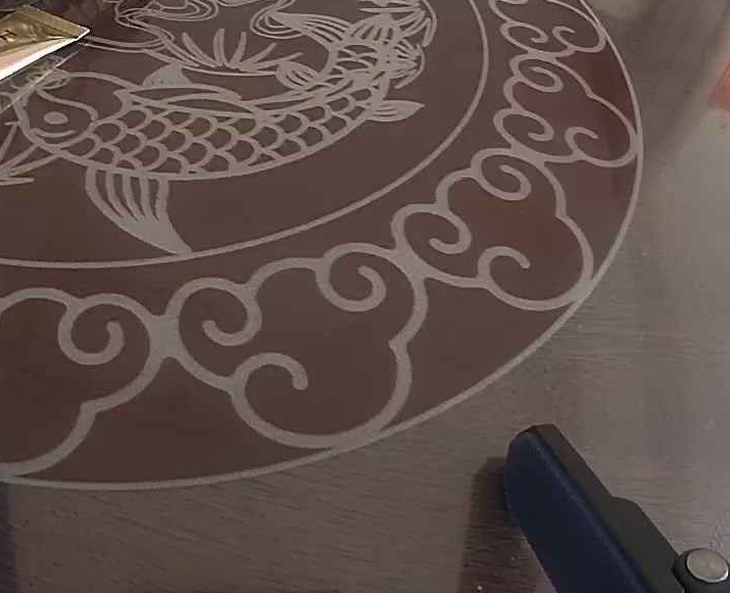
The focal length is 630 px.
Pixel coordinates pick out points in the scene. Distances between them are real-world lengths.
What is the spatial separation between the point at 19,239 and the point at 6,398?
40 millimetres

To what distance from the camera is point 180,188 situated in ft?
0.476

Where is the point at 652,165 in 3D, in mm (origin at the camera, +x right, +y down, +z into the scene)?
(92, -38, 181)

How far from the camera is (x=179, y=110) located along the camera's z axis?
15.9 cm

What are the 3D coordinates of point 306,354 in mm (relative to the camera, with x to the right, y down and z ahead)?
(-12, 12, 128)

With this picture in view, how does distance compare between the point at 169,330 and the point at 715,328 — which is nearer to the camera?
the point at 169,330

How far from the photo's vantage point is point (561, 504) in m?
0.097

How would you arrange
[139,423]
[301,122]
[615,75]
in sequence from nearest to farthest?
[139,423] < [301,122] < [615,75]

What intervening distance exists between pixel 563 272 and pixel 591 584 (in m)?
0.084

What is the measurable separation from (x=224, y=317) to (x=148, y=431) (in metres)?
0.029

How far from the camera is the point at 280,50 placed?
17.9cm

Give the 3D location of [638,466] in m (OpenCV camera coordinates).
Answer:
(0.062, 0.038, 0.127)

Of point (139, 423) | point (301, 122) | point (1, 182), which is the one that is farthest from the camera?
point (301, 122)

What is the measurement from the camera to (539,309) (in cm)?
14.4

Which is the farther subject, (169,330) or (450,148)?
(450,148)

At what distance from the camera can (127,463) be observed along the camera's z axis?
0.109 meters

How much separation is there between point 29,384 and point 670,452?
140mm

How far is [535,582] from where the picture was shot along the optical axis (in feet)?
0.364

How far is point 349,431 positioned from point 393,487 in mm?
14

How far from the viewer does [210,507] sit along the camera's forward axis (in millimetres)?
108

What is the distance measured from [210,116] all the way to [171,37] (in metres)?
0.040

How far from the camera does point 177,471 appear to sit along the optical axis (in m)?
0.110
